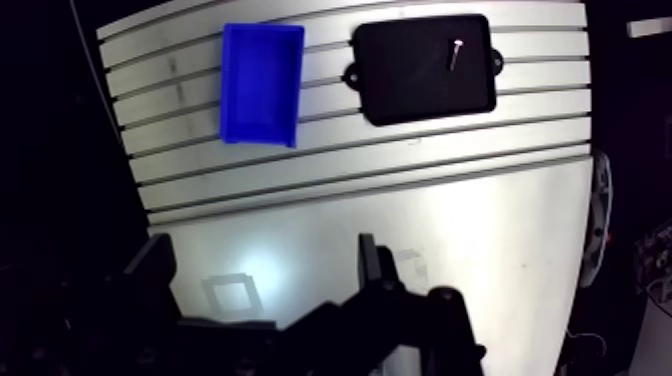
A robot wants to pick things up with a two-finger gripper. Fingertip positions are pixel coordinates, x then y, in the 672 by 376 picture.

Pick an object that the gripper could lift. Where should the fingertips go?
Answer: [[212, 77], [248, 79]]

